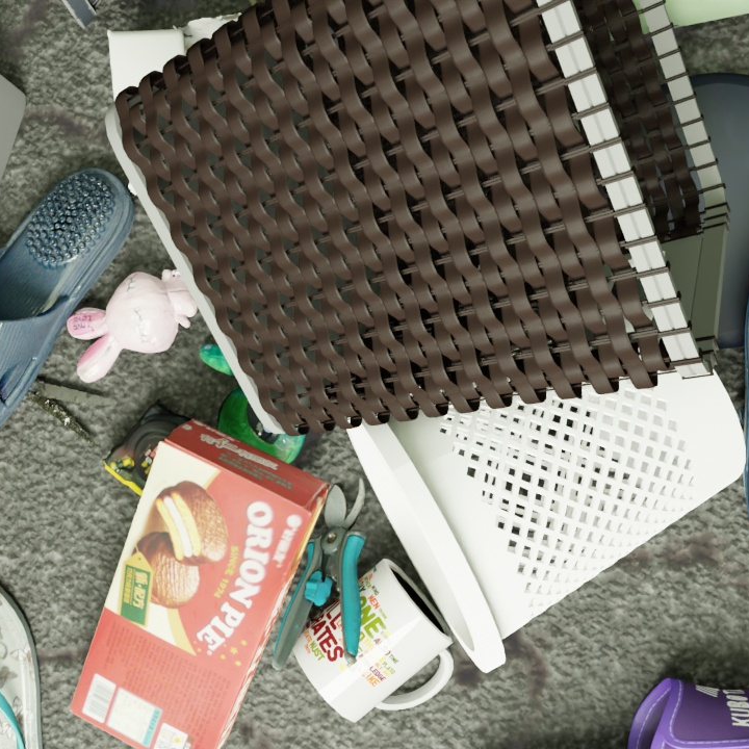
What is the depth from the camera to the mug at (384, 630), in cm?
68.7
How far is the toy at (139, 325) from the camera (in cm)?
73.6
